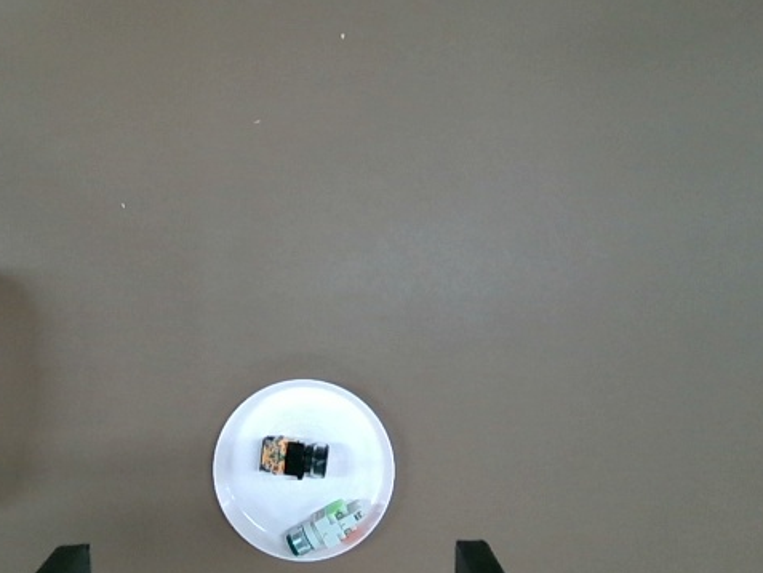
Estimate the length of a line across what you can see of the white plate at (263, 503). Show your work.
Actual size ~ 18.5 cm
Edges: (213, 470), (394, 470)
Size in pixels = 394 - 213 = 181 px
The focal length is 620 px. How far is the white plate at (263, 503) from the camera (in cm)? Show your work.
Distance from the camera = focal length * actual size / size in pixels = 620 * 18.5 / 181 = 63.4 cm
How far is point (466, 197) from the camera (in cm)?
64.6
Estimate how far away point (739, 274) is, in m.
0.64
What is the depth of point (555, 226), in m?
0.64
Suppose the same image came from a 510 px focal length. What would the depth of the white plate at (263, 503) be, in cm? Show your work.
Distance from the camera = focal length * actual size / size in pixels = 510 * 18.5 / 181 = 52.1 cm
